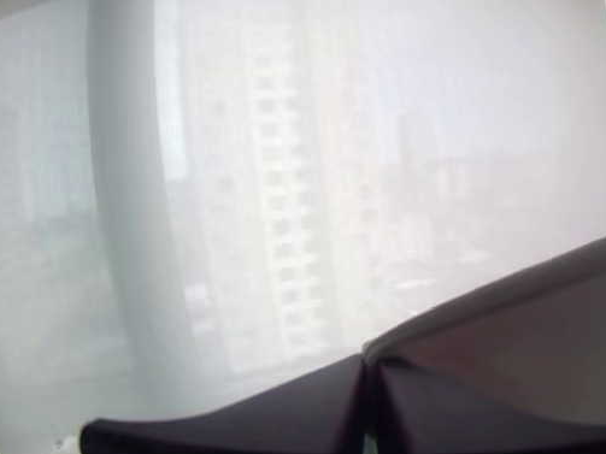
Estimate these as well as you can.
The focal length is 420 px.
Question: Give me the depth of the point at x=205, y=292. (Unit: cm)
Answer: 78.2

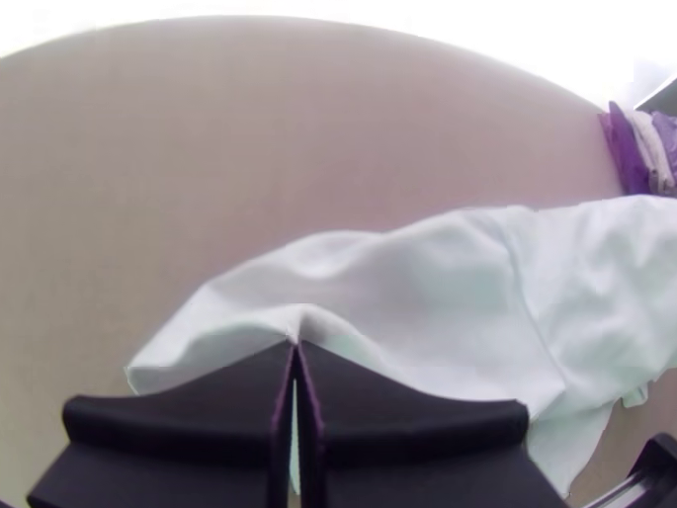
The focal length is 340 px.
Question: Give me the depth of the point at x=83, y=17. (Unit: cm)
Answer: 28.3

